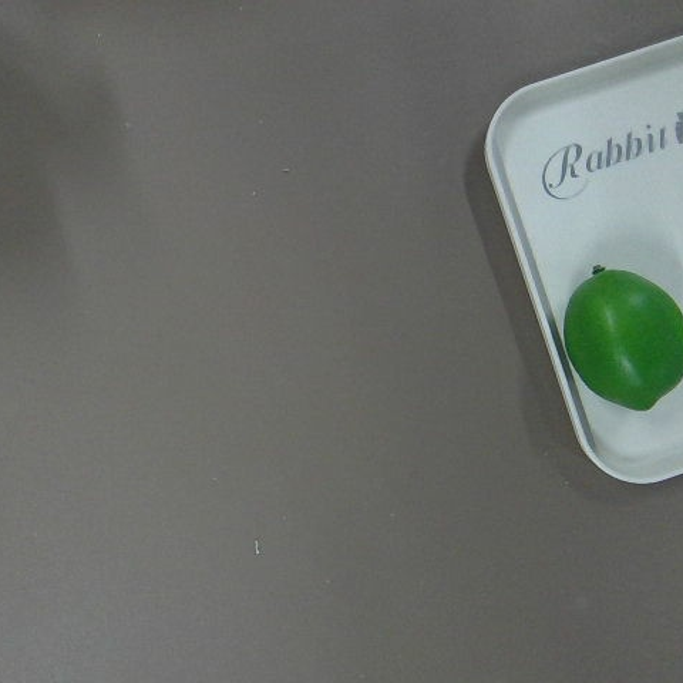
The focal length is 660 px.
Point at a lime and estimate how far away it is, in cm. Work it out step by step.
Position in the image: (625, 339)
Endpoints: (591, 390), (659, 287)
Apparent size = sqrt((659 - 591)^2 + (390 - 287)^2) = 123 px
True size: about 5.9 cm
Depth = focal length * true size / apparent size = 660 * 5.9 / 123 = 31.7 cm
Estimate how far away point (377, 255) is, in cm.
36.3
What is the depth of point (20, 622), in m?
0.363
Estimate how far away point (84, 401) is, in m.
0.364
